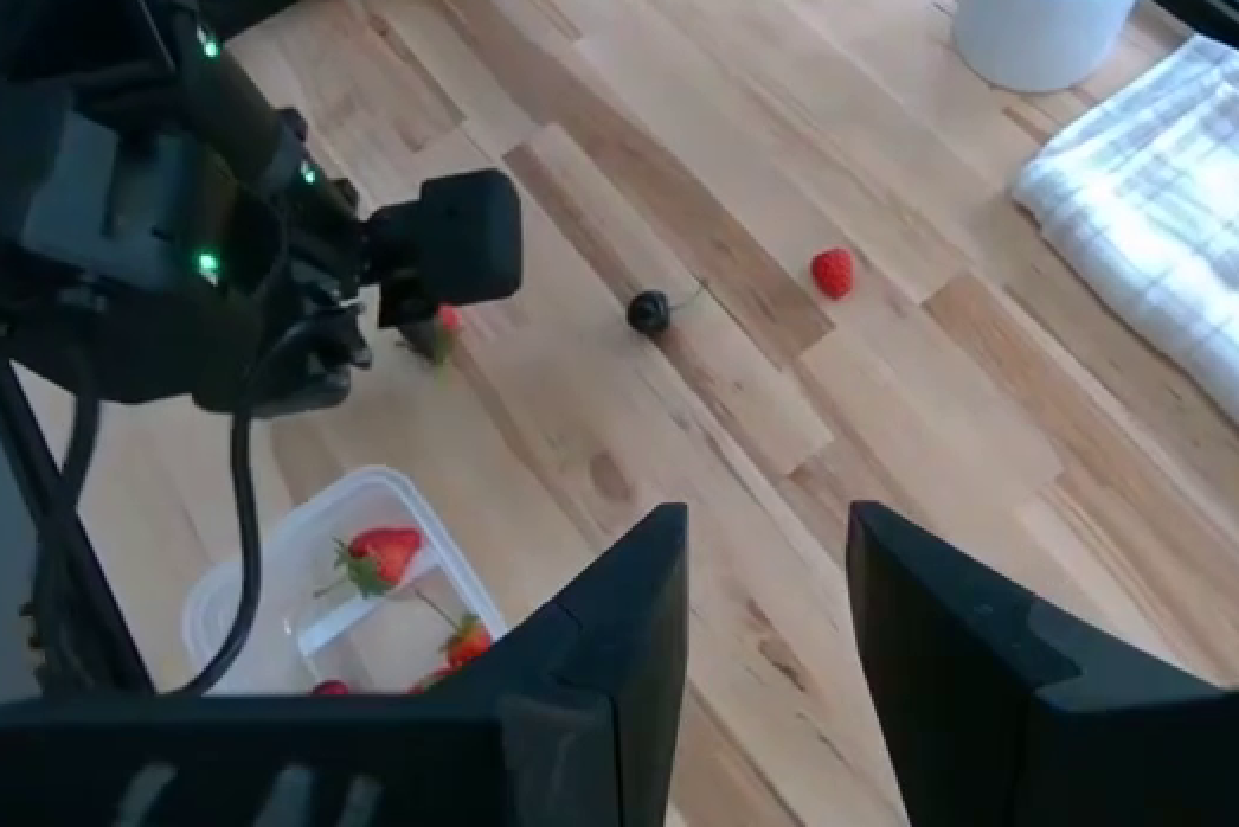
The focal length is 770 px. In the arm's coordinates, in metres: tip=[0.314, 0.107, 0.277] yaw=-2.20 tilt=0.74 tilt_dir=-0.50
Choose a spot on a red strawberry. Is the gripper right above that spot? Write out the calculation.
Red strawberry: pixel (835, 261)
Going straight down, the gripper lands at: (795, 656)
Error right in the picture ≈ 0.030 m
Error up in the picture ≈ 0.212 m
Picture right, in the arm's axes = (cos(yaw), sin(yaw)) = (cos(-2.20), sin(-2.20)) = (-0.589, -0.808)
Picture up, in the arm's axes = (-sin(yaw), cos(yaw)) = (0.808, -0.589)
Move = error right · picture right + error up · picture up = 0.030 · (-0.589, -0.808) + 0.212 · (0.808, -0.589) = (0.154, -0.149) m
New position = tip + move = (0.314, 0.107) + (0.154, -0.149) = (0.468, -0.042) m
Distance to move = √(0.154² + (-0.149)²) = 0.214 m
Lined up (within 0.02 m)? 0.214 ≥ 0.02, so no
